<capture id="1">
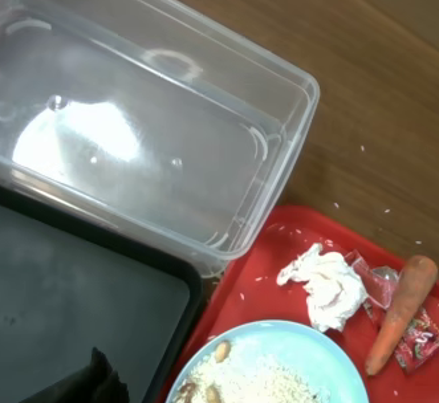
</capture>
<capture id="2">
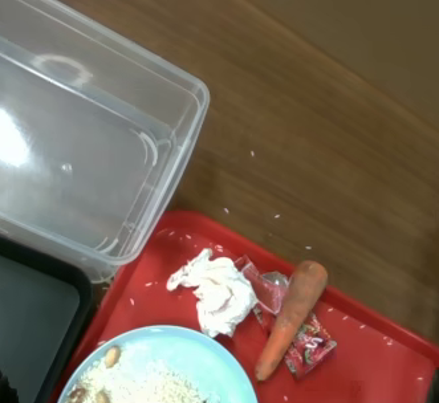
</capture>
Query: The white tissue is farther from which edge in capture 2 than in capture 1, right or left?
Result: right
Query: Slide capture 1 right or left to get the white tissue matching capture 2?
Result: left
